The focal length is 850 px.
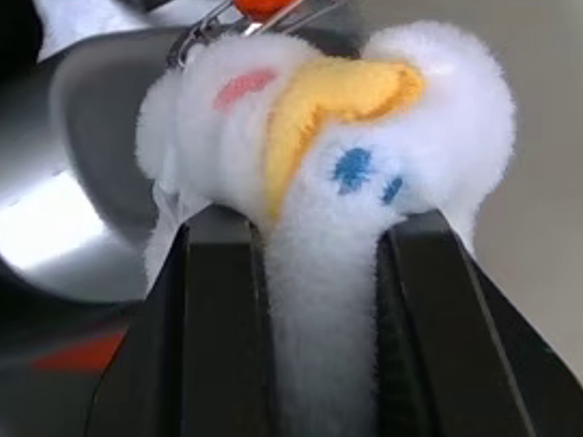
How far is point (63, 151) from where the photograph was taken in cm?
24.3

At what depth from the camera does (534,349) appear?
0.234ft

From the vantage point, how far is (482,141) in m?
0.09

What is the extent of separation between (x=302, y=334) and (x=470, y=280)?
0.02 meters

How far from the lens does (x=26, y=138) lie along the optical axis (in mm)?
246

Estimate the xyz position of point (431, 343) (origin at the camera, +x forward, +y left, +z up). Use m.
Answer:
(0.069, -0.011, -0.010)

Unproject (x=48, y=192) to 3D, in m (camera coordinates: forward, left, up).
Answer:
(0.247, 0.072, 0.008)

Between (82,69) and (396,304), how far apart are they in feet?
0.68

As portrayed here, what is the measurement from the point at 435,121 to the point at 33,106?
7.34 inches

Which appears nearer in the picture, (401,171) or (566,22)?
(401,171)

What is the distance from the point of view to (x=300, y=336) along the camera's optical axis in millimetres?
82

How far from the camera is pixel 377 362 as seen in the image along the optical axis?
0.08 m

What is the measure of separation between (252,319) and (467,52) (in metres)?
0.04

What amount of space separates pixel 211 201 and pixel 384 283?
0.02 m

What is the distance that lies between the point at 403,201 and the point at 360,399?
1.9cm

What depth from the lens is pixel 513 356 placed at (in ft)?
0.23

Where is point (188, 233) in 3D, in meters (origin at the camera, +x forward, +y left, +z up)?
(0.080, 0.010, -0.001)

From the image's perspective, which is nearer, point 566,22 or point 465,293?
point 465,293

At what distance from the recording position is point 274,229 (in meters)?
0.08

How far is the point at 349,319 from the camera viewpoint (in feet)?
0.27
